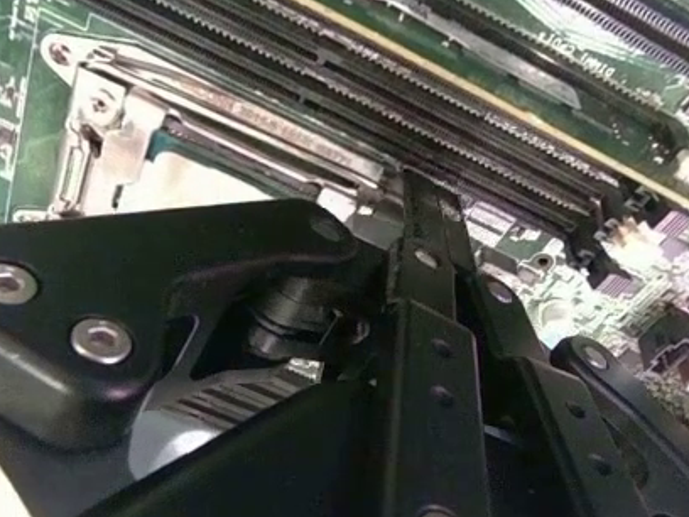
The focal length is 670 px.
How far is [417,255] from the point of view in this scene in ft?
0.40

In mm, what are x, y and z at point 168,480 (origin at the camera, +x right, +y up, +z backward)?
(-17, -21, -65)

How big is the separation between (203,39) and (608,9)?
0.271 feet

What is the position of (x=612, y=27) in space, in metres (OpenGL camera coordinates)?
(0.051, 0.044, -0.123)

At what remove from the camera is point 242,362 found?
0.11 m

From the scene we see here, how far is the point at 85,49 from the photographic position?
0.15 m

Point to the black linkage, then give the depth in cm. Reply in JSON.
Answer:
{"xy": [419, 401], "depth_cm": 7.9}

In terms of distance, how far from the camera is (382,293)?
11.4 cm

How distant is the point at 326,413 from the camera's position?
0.267 ft

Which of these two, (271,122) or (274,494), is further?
(271,122)

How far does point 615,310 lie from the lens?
7.04 inches

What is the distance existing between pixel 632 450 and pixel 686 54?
2.94 inches

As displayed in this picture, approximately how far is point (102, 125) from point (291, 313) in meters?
0.08

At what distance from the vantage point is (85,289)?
76mm

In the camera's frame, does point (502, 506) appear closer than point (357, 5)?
Yes

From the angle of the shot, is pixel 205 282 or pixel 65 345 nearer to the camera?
pixel 65 345

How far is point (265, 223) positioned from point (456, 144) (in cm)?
6.3

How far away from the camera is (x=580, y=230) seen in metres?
0.16
